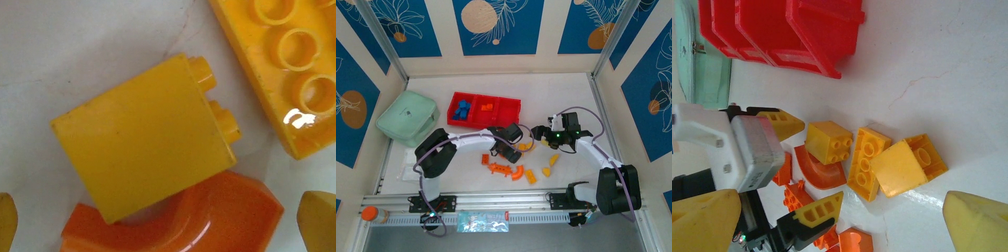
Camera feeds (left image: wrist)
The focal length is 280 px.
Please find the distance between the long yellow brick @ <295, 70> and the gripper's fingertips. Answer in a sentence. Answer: The gap from the gripper tips to the long yellow brick @ <295, 70> is around 6.2 cm.
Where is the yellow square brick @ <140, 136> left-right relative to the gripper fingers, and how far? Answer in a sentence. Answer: The sideways correction needed to align the end effector with the yellow square brick @ <140, 136> is 0.4 cm to the left.
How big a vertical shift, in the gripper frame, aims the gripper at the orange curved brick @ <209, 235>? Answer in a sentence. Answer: In the end effector frame, the vertical misalignment between the approach axis and the orange curved brick @ <209, 235> is 1.3 cm down.
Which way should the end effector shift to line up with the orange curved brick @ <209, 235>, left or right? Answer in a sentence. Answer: In this image, the orange curved brick @ <209, 235> sits on the gripper's right.
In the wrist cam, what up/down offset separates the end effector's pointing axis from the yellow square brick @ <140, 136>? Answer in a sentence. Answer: In the gripper's frame, the yellow square brick @ <140, 136> sits relative to its pointing line, up or down, at 3.3 cm up.
